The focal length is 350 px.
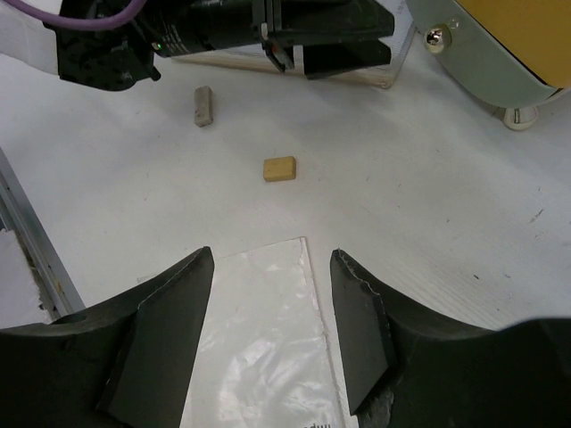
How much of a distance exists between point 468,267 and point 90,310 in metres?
0.278

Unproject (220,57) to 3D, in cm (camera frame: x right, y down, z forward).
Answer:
(-8.5, -21.2, 45.6)

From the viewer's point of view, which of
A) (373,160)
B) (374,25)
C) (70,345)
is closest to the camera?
(70,345)

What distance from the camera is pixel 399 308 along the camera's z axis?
85 millimetres

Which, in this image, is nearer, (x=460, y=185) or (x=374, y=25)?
(x=374, y=25)

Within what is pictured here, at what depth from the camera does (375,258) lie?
0.308 m

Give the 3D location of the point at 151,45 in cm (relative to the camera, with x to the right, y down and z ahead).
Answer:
(-11.8, -15.3, 30.3)

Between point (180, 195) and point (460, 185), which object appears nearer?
point (460, 185)

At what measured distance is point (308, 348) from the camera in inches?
11.73

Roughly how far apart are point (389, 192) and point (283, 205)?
0.344 ft

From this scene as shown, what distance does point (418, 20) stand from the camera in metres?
0.333

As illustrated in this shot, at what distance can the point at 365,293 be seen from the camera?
0.095 metres

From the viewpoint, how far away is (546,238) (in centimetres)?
26.9

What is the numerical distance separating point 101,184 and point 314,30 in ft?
1.165

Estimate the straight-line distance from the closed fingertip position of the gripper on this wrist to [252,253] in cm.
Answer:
20.1

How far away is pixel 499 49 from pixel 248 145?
253mm

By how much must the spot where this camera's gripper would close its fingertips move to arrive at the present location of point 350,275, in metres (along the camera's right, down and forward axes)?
(0.027, 0.002, -0.037)

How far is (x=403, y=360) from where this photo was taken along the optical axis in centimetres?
6.3

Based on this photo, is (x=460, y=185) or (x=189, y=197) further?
(x=189, y=197)

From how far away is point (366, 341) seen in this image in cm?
9.0

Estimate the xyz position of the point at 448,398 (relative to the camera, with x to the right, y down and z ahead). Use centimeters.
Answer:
(2.5, 2.7, 5.3)

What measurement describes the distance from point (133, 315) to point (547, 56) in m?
0.246

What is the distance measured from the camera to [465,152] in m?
0.314

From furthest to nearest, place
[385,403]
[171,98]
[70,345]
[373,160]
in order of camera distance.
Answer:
1. [171,98]
2. [373,160]
3. [385,403]
4. [70,345]

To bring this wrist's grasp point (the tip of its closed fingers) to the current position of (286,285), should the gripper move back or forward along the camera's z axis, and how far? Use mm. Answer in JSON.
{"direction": "forward", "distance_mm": 175}

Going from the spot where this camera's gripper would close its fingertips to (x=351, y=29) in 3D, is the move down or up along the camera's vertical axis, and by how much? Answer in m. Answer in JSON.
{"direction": "up", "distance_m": 0.150}

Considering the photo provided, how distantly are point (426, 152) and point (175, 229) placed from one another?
0.906 ft
